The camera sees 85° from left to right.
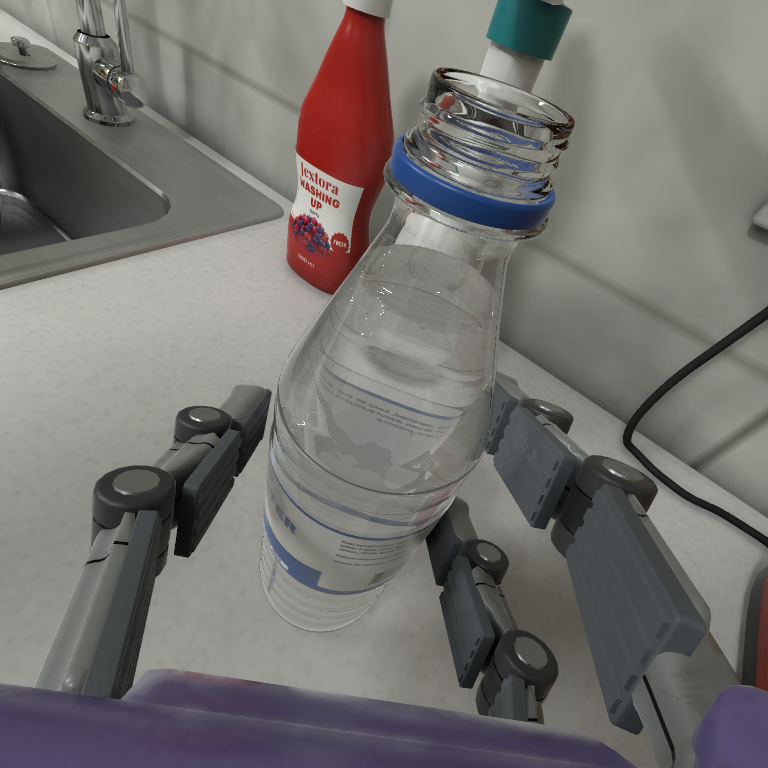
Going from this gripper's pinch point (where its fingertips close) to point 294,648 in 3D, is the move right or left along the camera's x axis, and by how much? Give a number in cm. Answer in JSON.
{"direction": "left", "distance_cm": 3.3}

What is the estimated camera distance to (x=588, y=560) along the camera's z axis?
7.8cm

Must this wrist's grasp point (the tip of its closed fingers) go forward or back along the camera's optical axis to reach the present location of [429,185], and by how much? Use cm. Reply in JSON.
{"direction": "back", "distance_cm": 7.6}

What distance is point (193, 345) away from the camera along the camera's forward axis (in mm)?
300

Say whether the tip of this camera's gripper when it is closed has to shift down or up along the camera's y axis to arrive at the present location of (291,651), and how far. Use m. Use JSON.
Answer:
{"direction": "down", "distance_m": 0.096}

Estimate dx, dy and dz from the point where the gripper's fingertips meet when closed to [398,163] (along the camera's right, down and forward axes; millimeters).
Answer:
(11, -64, -72)

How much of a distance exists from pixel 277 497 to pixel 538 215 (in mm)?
104

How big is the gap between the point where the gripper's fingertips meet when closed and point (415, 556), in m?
0.12

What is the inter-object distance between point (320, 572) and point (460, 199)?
12.2 centimetres

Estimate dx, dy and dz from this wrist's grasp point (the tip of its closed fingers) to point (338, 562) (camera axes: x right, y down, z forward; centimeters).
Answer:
(-0.6, 3.0, -1.3)

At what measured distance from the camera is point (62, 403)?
245 mm

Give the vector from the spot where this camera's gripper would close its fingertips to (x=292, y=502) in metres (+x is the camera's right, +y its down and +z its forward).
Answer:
(-0.018, 0.008, -0.024)

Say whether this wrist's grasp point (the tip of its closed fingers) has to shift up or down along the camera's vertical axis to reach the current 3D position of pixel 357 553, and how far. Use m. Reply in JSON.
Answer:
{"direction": "down", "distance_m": 0.025}

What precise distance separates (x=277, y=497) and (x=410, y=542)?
0.142ft

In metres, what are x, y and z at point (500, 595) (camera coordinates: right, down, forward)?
(0.036, 0.066, 0.131)

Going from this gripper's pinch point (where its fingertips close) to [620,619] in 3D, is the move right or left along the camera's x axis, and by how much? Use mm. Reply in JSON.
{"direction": "right", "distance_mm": 44}

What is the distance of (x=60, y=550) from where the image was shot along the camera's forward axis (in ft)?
0.64

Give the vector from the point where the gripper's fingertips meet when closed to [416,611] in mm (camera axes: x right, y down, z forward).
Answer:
(25, 91, 70)

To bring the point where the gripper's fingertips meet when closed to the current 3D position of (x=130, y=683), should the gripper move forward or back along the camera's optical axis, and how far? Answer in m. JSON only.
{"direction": "back", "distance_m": 0.080}

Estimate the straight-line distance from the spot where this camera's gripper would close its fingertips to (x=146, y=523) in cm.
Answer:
7.5
